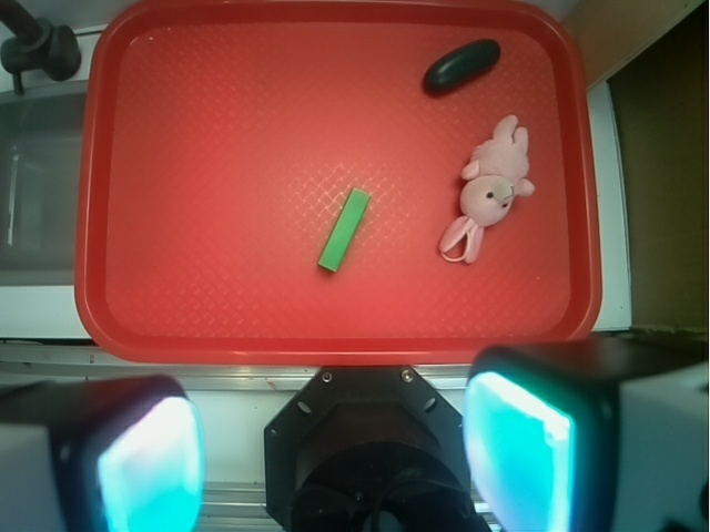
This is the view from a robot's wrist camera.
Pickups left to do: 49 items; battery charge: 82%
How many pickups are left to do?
There are 49 items left to pick up.
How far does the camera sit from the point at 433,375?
The camera is 30 centimetres from the point at 433,375.
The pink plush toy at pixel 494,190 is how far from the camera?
28 centimetres from the camera.
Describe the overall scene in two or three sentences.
A red tray with a textured surface holds a bright green block, a dark green rounded object and a pink plush rabbit. A sink and a dark faucet are on the left, and a brown surface is on the right. Parts of the gripper, with glowing blue-white areas, show along the bottom edge.
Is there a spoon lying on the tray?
No, there isn't.
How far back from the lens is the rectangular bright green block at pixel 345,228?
Looks like 28 centimetres.
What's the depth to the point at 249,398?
Looks like 30 centimetres.
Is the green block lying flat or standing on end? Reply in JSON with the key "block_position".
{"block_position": "lying flat"}
